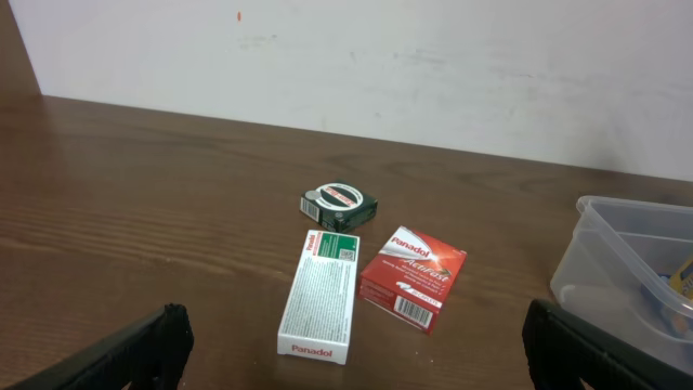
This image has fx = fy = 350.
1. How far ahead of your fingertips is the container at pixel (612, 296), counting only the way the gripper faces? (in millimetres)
~132 mm
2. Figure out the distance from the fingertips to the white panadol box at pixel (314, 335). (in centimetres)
~17 cm
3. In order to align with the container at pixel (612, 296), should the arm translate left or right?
Right
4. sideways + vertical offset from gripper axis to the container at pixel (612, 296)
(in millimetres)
Right: 198 mm; down: 110 mm
